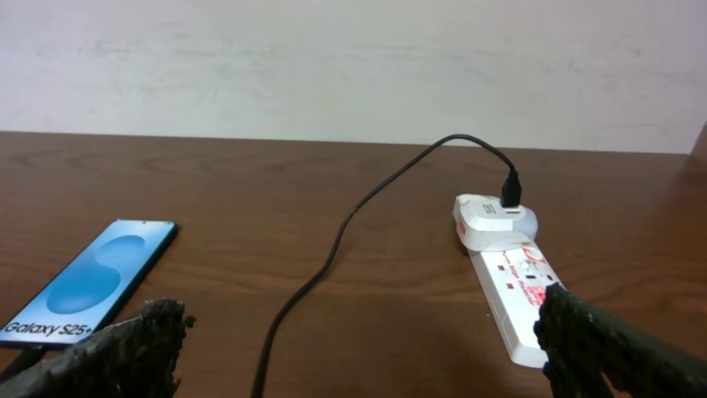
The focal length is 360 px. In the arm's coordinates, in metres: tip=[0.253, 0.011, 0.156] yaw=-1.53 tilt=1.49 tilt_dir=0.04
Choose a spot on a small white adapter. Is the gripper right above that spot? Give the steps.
Small white adapter: at (497, 230)
Where the gripper would land: below the picture
Gap right in the picture ≈ 0.138 m
Gap up in the picture ≈ 0.211 m
Picture right, in the arm's axes = (cos(yaw), sin(yaw)) = (cos(-1.53), sin(-1.53)) = (0.041, -0.999)
Picture up, in the arm's axes = (-sin(yaw), cos(yaw)) = (0.999, 0.041)
Move = gap right × picture right + gap up × picture up = 0.138 × (0.041, -0.999) + 0.211 × (0.999, 0.041) = (0.216, -0.129) m
Goal = tip + move = (0.253, 0.011) + (0.216, -0.129) = (0.469, -0.118) m
Length of the move = √(0.216² + (-0.129)²) = 0.252 m
Lined up (within 0.02 m)? 0.252 ≥ 0.02, so no
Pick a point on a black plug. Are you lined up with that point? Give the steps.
Black plug: at (512, 188)
Where the gripper would land: below the picture
Gap right in the picture ≈ 0.155 m
Gap up in the picture ≈ 0.237 m
Picture right, in the arm's axes = (cos(yaw), sin(yaw)) = (cos(-1.53), sin(-1.53)) = (0.041, -0.999)
Picture up, in the arm's axes = (-sin(yaw), cos(yaw)) = (0.999, 0.041)
Move = gap right × picture right + gap up × picture up = 0.155 × (0.041, -0.999) + 0.237 × (0.999, 0.041) = (0.243, -0.145) m
Goal = tip + move = (0.253, 0.011) + (0.243, -0.145) = (0.496, -0.134) m
Length of the move = √(0.243² + (-0.145)²) = 0.283 m
Lined up (within 0.02 m)? 0.283 ≥ 0.02, so no
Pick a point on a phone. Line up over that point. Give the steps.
Phone: at (82, 299)
Where the gripper would land: below the picture
Gap right in the picture ≈ -0.224 m
Gap up in the picture ≈ 0.151 m
Picture right, in the arm's axes = (cos(yaw), sin(yaw)) = (cos(-1.53), sin(-1.53)) = (0.041, -0.999)
Picture up, in the arm's axes = (-sin(yaw), cos(yaw)) = (0.999, 0.041)
Move = gap right × picture right + gap up × picture up = -0.224 × (0.041, -0.999) + 0.151 × (0.999, 0.041) = (0.142, 0.230) m
Goal = tip + move = (0.253, 0.011) + (0.142, 0.230) = (0.395, 0.241) m
Length of the move = √(0.142² + 0.230²) = 0.270 m
Lined up before the move (within 0.02 m)? 0.270 ≥ 0.02, so no
